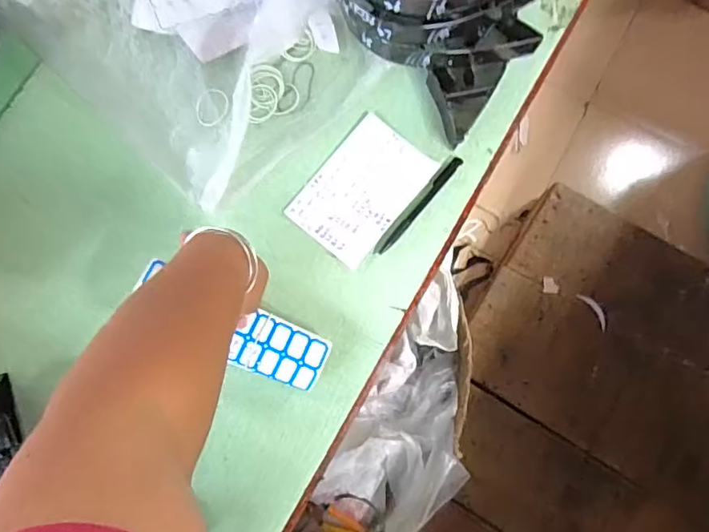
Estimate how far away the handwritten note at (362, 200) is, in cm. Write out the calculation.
Edges: (405, 138), (319, 244)
Real size ≈ 15.3 cm
Size in pixels = √((405 − 319)² + (244 − 138)²) = 136 px
Focal length ≈ 520 px
Depth = focal length × real size / size in pixels = 520 × 15.3 / 136 = 58.5 cm
